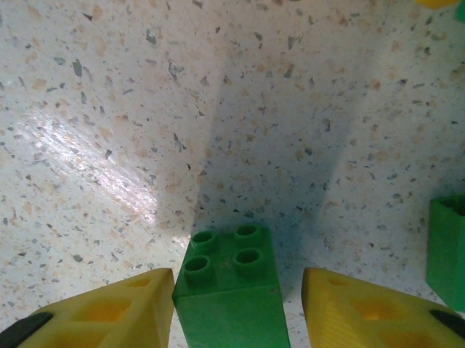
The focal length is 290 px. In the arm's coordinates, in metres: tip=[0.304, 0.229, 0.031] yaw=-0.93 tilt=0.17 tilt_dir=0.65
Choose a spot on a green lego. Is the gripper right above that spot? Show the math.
Green lego: at (229, 291)
Spot straight below the gripper: (237, 282)
Offset right in the picture ≈ -0.003 m
Offset up in the picture ≈ 0.006 m, after correcting for the viewing angle (in raw pixels, the point is below the landing spot)
Picture right, in the arm's axes = (cos(yaw), sin(yaw)) = (cos(-0.93), sin(-0.93)) = (0.598, -0.802)
Picture up, in the arm's axes = (-sin(yaw), cos(yaw)) = (0.802, 0.598)
Move = offset right * picture right + offset up * picture up = -0.003 * (0.598, -0.802) + 0.006 * (0.802, 0.598) = (0.003, 0.006) m
New position = tip + move = (0.304, 0.229) + (0.003, 0.006) = (0.307, 0.235) m
Length of the move = sqrt(0.003^2 + 0.006^2) = 0.007 m
Lined up (within 0.02 m)? 0.007 < 0.02, so yes
